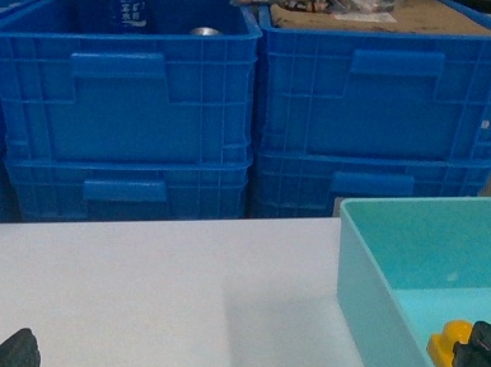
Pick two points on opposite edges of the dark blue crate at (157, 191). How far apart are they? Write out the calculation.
Physical size: about 29.1 cm
Edges: (15, 190), (244, 192)
Apparent size = sqrt((244 - 15)^2 + (192 - 190)^2) = 229 px
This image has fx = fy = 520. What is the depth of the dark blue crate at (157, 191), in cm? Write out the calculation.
Depth = focal length * physical size / apparent size = 520 * 29.1 / 229 = 66.1 cm
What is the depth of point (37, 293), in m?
0.50
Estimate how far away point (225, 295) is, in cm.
49.7
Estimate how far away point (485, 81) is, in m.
0.61
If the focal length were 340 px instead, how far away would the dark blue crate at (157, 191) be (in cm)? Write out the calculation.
Depth = focal length * physical size / apparent size = 340 * 29.1 / 229 = 43.2 cm
